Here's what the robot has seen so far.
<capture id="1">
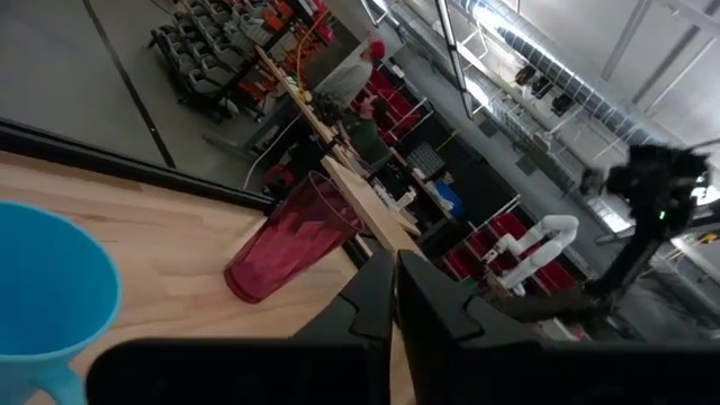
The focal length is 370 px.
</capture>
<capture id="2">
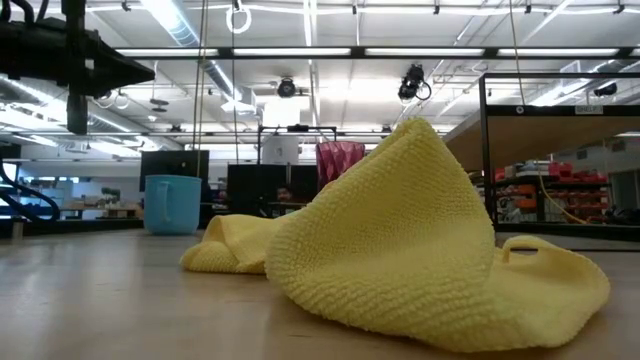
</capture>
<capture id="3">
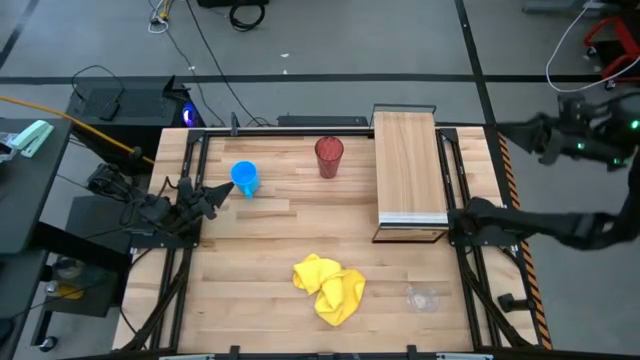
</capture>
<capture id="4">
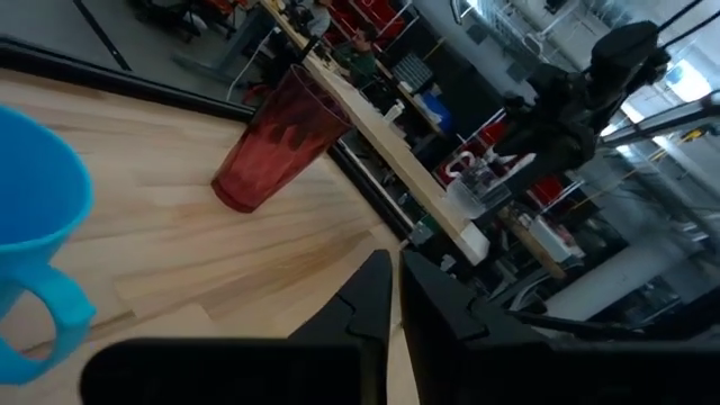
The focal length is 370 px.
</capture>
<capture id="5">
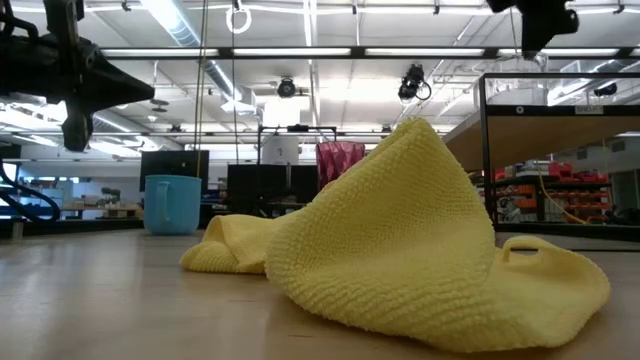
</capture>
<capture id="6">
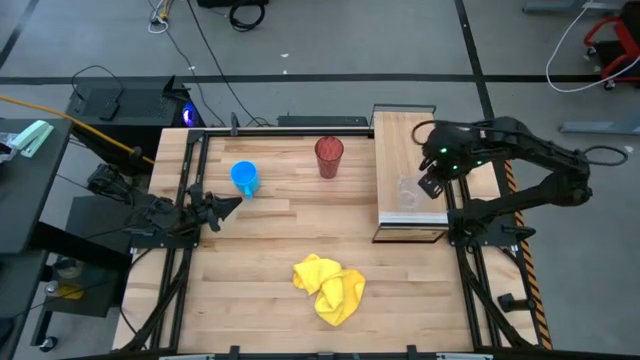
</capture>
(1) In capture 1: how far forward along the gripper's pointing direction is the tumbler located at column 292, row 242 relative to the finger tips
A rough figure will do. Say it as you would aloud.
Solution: Twenty-seven centimetres
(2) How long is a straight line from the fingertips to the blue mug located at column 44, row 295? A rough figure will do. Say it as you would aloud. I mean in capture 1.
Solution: Twenty-one centimetres
